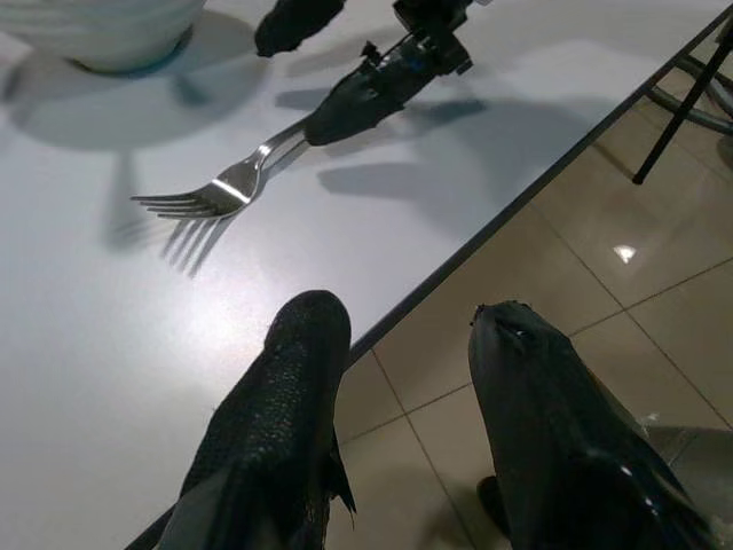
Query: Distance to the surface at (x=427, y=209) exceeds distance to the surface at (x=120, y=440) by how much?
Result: That's about 0.061 m.
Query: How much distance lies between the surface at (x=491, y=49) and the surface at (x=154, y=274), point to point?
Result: That's roughly 0.245 m.
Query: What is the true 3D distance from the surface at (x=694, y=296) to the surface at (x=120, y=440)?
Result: Just about 1.202 m.
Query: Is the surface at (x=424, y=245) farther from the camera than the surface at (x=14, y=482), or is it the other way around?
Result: The surface at (x=424, y=245) sits farther back.
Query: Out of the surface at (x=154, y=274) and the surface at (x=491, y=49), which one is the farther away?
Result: The surface at (x=491, y=49) is the farther one.
